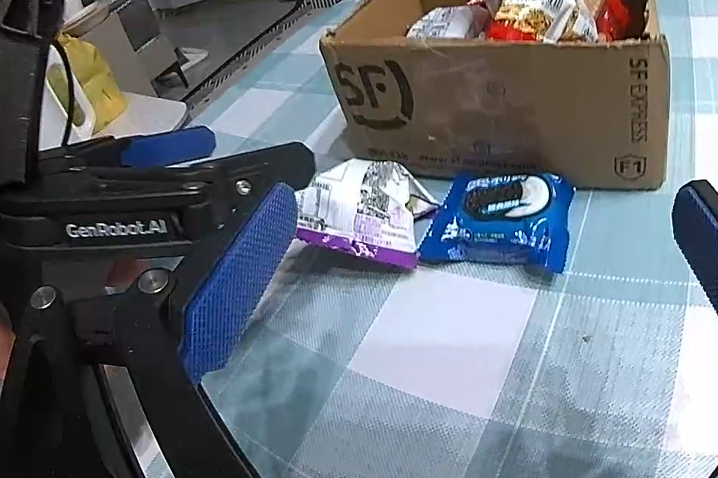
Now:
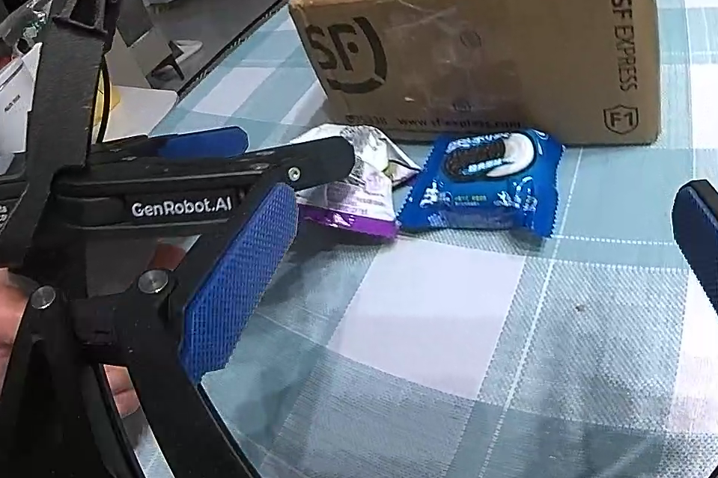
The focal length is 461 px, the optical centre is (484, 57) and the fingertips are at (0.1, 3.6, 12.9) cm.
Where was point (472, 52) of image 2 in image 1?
[495, 100]
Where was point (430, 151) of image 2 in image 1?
[450, 188]
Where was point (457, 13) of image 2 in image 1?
[484, 64]
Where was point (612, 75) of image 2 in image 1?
[624, 128]
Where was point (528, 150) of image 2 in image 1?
[543, 193]
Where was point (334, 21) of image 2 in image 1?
[364, 62]
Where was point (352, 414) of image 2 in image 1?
[366, 427]
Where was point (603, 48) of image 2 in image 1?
[618, 104]
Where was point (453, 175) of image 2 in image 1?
[473, 213]
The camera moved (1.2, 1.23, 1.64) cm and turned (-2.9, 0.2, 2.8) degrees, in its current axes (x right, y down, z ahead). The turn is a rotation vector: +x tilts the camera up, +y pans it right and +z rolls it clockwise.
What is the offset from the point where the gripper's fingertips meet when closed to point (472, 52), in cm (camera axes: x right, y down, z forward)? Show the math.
Match in image 1: (495, 100)
Lens distortion: small
Corrected for the turn = (495, 100) rotated by (2.9, -0.2, -2.8) degrees = (495, 76)
Parallax in y = 76 - 52 = 24 px
Pixels from centre = 76 - 57 = 19 px
Depth = (focal length · move down - pixels from centre · move ahead) / parallax = (461 · 1.23 - 19 · 1.64) / 24 = (567.03 - 31.16) / 24 = 535.87 / 24 = 22.3 cm
Right of the camera = (x - centre x) · depth / focal length = (472 - 484) · 22.3 / 461 = -0.6 cm
Down from the camera = (y - centre y) · depth / focal length = (52 - 57) · 22.3 / 461 = -0.2 cm
From the fingertips = (right, down, depth) - fingertips = (-0.6, -0.2, 22.3) - (0.1, 3.6, 12.9) = (-0.7, -3.8, 9.4) cm
Between the fingers? no
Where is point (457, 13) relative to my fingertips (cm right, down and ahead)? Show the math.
Match in image 1: (484, 64)
Lens distortion: small
Corrected for the turn = (484, 64) rotated by (2.9, -0.2, -2.8) degrees = (482, 41)
Parallax in y = 41 - 13 = 28 px
Pixels from centre = 41 - 57 = -16 px
Depth = (focal length · move down - pixels from centre · move ahead) / parallax = (461 · 1.23 - (-16) · 1.64) / 28 = (567.03 - (-26.24)) / 28 = 593.27 / 28 = 21.2 cm
Right of the camera = (x - centre x) · depth / focal length = (457 - 484) · 21.2 / 461 = -1.2 cm
Down from the camera = (y - centre y) · depth / focal length = (13 - 57) · 21.2 / 461 = -2.0 cm
From the fingertips = (right, down, depth) - fingertips = (-1.2, -2.0, 21.2) - (0.1, 3.6, 12.9) = (-1.3, -5.6, 8.3) cm
Between the fingers? no
